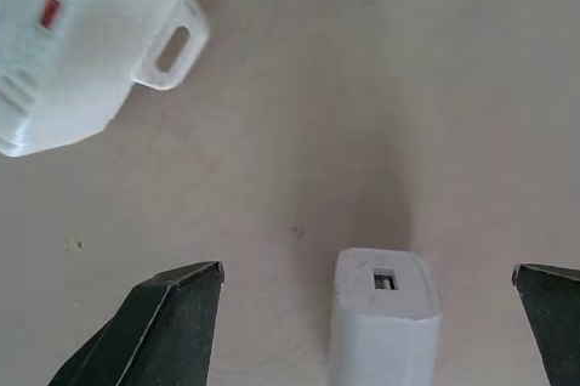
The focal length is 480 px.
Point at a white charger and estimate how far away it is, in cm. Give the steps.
Position in the image: (381, 364)
Edges: (329, 372), (432, 380)
Apparent span = √((432 - 329)² + (380 - 372)²) = 103 px
Actual span ≈ 2.5 cm
Distance = focal length × actual span / apparent span = 480 × 2.5 / 103 = 11.7 cm
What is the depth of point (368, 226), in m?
0.145
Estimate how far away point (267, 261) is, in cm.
15.0
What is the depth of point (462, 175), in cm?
14.0
